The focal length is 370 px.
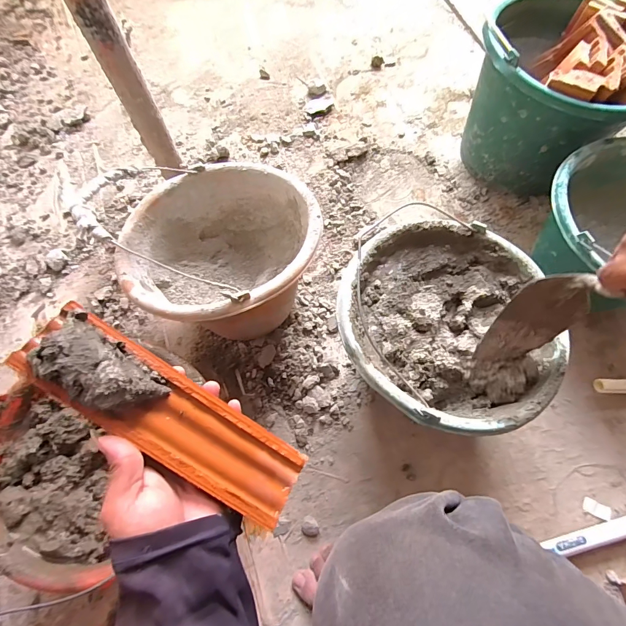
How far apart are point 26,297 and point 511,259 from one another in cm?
75.8

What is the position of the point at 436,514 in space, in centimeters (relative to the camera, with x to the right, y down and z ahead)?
(5.9, 9.7, 17.7)

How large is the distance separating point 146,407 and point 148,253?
29.2 centimetres

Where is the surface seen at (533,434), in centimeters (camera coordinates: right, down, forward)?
(33.8, 18.7, 56.5)

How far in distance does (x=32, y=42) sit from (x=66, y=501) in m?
1.031

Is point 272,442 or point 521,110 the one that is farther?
point 521,110

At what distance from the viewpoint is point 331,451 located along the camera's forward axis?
546 millimetres

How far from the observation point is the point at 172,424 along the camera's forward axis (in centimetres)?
29.2

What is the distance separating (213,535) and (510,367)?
0.365 meters

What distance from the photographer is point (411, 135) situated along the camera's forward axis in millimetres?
794

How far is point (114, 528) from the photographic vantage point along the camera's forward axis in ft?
0.794

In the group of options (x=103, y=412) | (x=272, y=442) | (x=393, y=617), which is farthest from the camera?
(x=272, y=442)

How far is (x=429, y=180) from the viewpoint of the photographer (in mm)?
747

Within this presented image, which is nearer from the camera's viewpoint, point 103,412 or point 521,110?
point 103,412

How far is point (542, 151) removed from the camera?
0.619m

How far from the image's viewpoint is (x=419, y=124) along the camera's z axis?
80.8cm

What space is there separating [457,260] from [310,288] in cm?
24.7

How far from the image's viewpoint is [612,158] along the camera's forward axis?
57.3cm

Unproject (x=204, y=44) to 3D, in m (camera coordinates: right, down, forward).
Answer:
(-0.261, -0.643, 0.882)

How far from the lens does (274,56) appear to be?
2.857ft

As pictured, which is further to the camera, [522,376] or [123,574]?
[522,376]

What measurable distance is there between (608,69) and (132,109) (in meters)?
0.697

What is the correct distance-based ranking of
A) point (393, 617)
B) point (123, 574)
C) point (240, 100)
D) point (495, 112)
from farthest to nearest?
1. point (240, 100)
2. point (495, 112)
3. point (123, 574)
4. point (393, 617)
